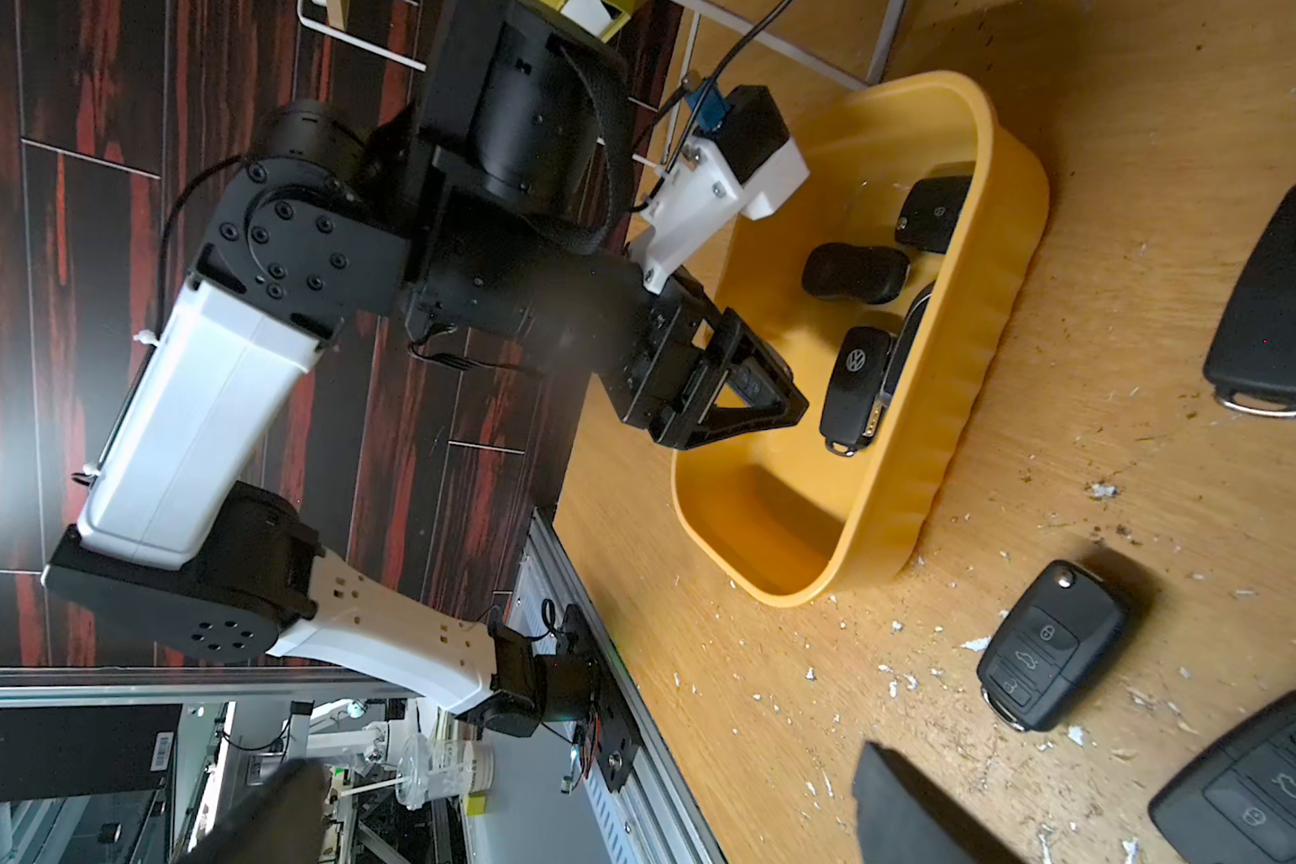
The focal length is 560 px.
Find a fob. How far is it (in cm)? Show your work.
Position in the image: (1056, 641)
Edge pixels: (997, 712), (1101, 582)
Apparent size = √((1101 - 997)² + (712 - 582)²) = 166 px
Actual size ≈ 6.5 cm
Distance = focal length × actual size / apparent size = 560 × 6.5 / 166 = 21.9 cm
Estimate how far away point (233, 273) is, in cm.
22.6
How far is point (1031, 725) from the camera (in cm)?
22.4
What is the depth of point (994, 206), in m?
0.223
